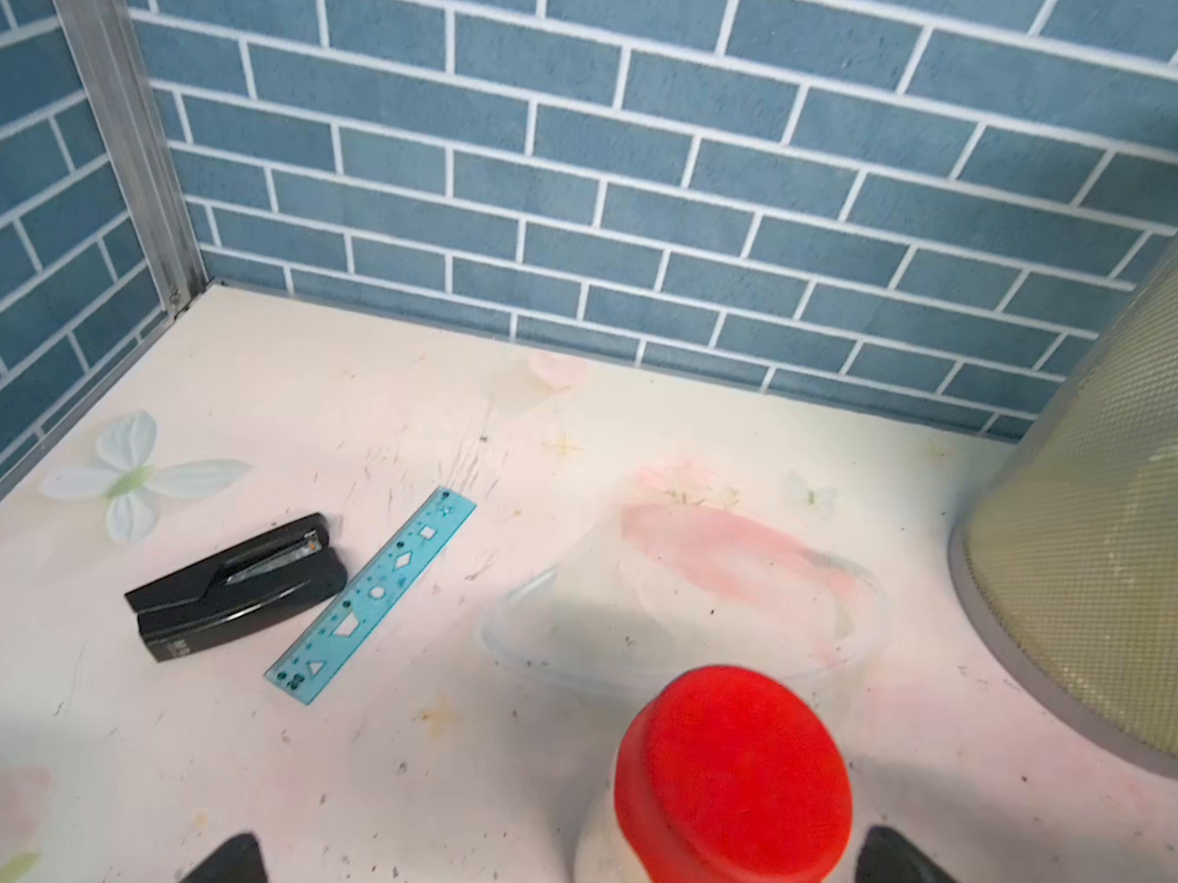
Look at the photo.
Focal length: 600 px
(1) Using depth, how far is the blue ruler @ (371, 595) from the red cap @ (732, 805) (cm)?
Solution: 24.3
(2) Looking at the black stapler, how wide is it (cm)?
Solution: 4.5
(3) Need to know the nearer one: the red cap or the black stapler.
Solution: red cap
